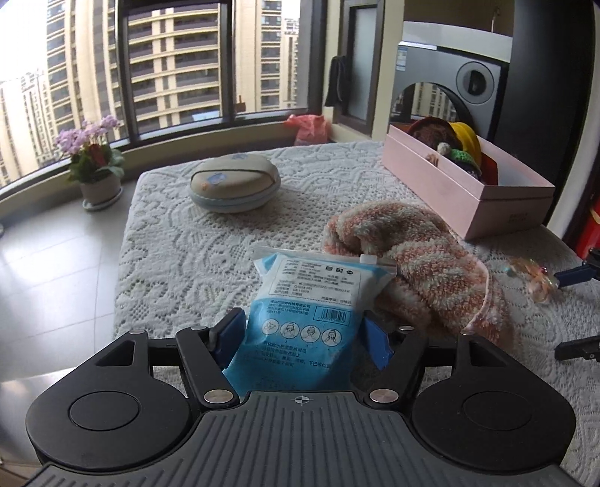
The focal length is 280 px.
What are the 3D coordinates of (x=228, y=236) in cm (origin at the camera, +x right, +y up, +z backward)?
(-6.7, 0.9, -25.4)

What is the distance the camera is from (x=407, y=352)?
85 mm

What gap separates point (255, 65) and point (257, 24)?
31.7 centimetres

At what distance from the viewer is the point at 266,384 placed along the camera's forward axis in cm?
11.7

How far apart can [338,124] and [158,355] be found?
2.000m

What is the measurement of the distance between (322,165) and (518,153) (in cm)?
92.0

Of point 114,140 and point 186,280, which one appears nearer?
point 186,280

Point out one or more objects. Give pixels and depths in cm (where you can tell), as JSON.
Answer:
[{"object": "blue packet", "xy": [300, 321], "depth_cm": 12.7}, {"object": "lace tablecloth", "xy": [180, 262]}, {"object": "pink box", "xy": [487, 195], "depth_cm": 23.6}]

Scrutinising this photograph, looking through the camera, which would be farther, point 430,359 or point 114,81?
point 114,81

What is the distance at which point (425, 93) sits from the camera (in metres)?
1.015

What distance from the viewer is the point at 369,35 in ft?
4.275

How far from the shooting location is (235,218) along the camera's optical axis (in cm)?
27.6

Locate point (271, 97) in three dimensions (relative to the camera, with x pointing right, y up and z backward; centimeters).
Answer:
(-21.5, 108.8, -184.4)

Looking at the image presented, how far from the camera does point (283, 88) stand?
183.6cm

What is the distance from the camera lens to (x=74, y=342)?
66.7 cm

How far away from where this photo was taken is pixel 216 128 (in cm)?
174.2

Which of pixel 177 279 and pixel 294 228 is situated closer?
pixel 177 279

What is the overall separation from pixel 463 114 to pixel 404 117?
0.360 meters
